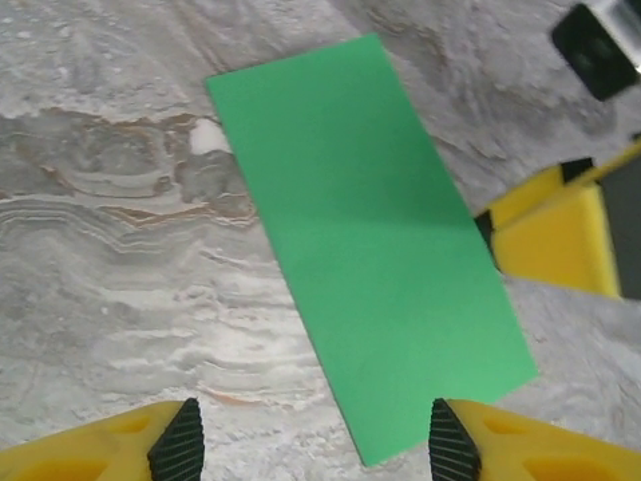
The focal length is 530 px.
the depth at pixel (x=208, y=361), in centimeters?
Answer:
20.7 centimeters
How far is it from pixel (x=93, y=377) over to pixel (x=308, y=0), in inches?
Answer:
9.1 inches
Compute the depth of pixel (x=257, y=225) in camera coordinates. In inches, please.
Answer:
9.3 inches
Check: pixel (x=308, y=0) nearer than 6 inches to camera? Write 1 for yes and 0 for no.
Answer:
0
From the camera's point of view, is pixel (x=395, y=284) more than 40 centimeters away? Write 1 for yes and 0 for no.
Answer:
0
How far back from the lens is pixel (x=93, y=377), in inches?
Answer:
7.1 inches
